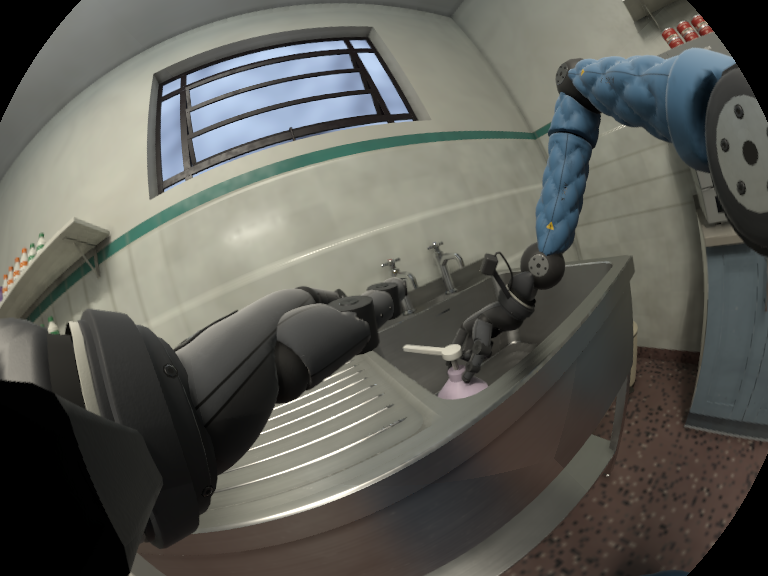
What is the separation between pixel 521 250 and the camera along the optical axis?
3.546 feet

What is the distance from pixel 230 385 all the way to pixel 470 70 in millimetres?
1785

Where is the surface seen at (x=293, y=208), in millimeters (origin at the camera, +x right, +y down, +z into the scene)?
(-296, -260, 761)

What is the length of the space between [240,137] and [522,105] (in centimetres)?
161.4

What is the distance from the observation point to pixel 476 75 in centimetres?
108.1

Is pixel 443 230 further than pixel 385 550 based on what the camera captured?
Yes

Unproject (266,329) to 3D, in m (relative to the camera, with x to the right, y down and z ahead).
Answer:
(-0.040, 0.014, 0.079)

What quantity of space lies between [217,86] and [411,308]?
1329 mm

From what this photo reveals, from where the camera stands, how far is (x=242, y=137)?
2.588 ft

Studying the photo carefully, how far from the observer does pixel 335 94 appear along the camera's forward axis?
877 mm

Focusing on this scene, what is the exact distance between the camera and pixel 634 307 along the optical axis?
96.5 cm

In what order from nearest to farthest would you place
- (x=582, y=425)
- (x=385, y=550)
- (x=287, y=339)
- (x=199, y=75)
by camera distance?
1. (x=287, y=339)
2. (x=385, y=550)
3. (x=582, y=425)
4. (x=199, y=75)

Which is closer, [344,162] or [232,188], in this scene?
[232,188]

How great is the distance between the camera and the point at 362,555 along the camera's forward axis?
186 mm

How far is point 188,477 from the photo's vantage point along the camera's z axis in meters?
0.03

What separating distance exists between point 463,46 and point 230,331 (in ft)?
6.61

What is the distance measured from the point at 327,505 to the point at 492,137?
1468mm

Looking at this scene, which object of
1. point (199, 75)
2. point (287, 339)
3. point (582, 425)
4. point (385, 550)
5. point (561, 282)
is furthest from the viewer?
point (199, 75)

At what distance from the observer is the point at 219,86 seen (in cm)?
72.4

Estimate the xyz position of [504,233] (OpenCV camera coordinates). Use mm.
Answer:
(552, -249, 1046)

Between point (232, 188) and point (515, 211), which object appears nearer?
point (232, 188)

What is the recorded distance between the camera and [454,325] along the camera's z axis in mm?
819

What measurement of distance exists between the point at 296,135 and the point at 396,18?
1.17 metres
